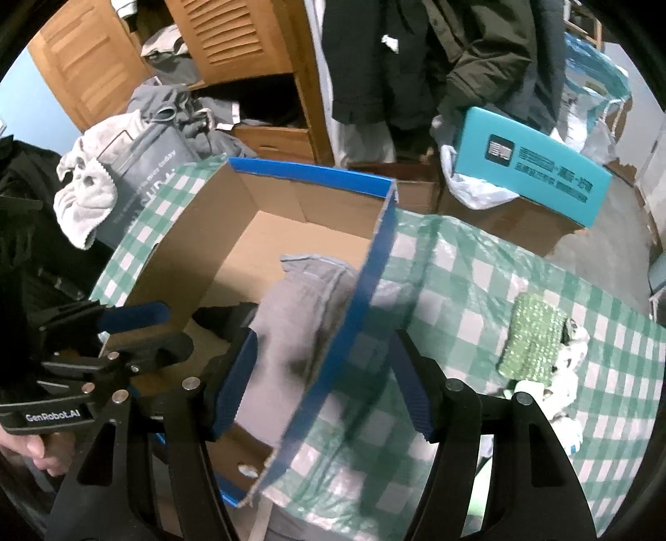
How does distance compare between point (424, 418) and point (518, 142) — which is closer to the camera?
point (424, 418)

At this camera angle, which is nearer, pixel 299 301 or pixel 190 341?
pixel 190 341

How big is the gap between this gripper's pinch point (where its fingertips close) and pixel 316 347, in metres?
0.12

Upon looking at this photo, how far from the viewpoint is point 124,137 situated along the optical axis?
48.5 cm

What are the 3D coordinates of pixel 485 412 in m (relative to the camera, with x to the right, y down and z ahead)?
(0.054, 0.047, 0.062)

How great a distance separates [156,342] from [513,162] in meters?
0.54

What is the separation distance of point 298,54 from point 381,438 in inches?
31.84

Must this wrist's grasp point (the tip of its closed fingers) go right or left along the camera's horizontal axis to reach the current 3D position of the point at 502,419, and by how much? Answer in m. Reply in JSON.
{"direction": "right", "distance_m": 0.058}

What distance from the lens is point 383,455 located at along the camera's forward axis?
0.20 m

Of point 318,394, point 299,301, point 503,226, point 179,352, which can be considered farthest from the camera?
point 503,226

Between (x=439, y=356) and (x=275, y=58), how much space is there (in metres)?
0.75

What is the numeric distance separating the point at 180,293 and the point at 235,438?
0.20 metres

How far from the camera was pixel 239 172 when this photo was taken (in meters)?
0.33

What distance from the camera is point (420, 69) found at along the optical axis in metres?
0.35

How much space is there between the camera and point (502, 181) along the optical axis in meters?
0.37

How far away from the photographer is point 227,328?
0.912 ft

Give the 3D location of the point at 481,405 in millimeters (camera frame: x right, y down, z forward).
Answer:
(50, 43, 61)

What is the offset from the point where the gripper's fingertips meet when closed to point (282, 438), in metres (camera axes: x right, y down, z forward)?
(-0.027, 0.071, 0.007)

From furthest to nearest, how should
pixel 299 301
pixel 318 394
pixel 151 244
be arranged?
1. pixel 151 244
2. pixel 299 301
3. pixel 318 394

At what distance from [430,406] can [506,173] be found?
1.572ft

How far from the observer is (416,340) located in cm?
25.1

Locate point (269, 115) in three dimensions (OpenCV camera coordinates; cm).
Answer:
(-21.0, -61.4, 88.4)

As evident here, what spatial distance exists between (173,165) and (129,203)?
146 millimetres

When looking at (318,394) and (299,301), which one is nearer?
(318,394)

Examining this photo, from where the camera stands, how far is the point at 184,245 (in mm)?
291

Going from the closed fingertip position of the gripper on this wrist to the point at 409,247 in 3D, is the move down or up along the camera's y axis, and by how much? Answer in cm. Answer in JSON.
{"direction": "up", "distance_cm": 6.3}

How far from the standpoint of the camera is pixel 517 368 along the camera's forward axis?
0.21m
